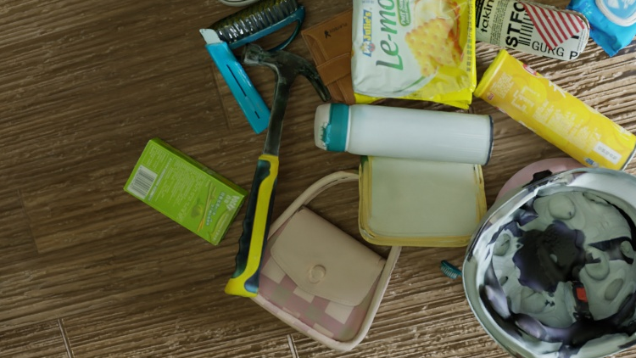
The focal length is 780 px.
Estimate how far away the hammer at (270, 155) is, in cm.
101.8
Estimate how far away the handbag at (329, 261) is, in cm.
106.3
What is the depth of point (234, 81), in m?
1.03
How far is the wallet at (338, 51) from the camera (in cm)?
103.9
